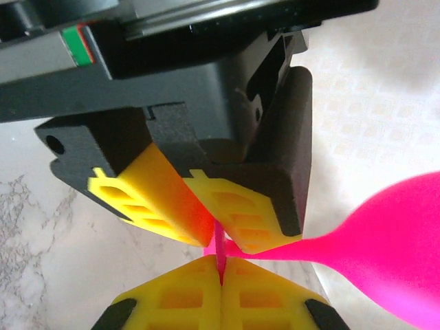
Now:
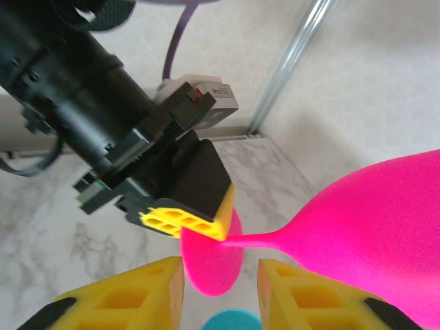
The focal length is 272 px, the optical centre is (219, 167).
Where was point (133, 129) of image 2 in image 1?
moved
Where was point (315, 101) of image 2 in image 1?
hidden
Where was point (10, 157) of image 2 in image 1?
out of view
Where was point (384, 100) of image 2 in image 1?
[370, 110]
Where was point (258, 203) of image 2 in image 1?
hidden
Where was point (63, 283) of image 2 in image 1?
out of view
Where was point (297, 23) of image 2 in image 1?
out of view
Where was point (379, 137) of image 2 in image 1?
[351, 146]
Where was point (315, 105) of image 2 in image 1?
hidden
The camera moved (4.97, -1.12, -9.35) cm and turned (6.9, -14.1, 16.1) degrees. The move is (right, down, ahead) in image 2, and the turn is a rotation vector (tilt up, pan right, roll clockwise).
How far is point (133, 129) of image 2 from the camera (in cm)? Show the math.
Match in image 1: it moved, so can't triangulate
Estimated depth ≈ 12.2 cm
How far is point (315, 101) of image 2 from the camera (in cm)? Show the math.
Match in image 1: hidden, so can't triangulate
Estimated depth ≈ 72.7 cm
